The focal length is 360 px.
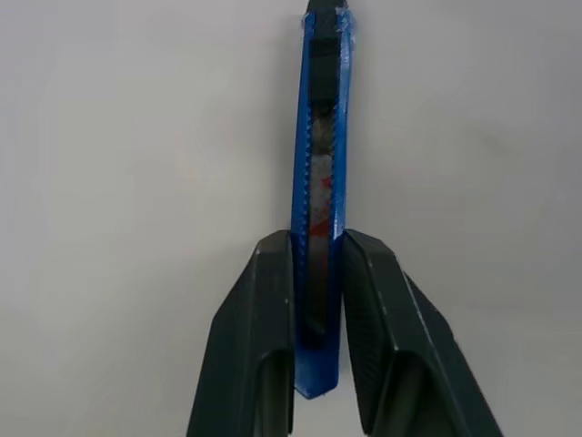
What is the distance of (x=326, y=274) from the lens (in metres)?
0.092

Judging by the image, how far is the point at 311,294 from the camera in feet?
0.299

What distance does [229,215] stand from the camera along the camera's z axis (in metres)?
0.109

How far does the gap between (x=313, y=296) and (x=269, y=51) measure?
3.25 inches

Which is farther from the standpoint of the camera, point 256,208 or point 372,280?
point 256,208

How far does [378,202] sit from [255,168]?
0.126ft

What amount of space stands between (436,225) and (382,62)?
5.5cm

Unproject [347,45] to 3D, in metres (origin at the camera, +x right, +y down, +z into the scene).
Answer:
(0.017, -0.050, 0.104)

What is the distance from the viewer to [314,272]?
0.092 m

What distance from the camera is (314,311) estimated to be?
9.0 cm

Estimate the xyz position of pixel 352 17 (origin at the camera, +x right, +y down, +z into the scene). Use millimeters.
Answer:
(19, -60, 107)

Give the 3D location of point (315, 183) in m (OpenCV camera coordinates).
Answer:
(0.007, -0.010, 0.098)

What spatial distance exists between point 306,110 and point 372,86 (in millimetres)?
27

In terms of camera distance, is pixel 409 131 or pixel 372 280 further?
pixel 409 131

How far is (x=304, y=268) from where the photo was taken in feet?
0.304

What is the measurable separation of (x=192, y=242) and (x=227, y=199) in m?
0.017

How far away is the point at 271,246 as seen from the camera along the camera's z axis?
85 millimetres

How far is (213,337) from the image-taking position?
0.211ft

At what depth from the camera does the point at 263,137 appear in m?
0.114

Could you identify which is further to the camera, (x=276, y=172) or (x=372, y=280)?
(x=276, y=172)

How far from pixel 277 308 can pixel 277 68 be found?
3.35 inches
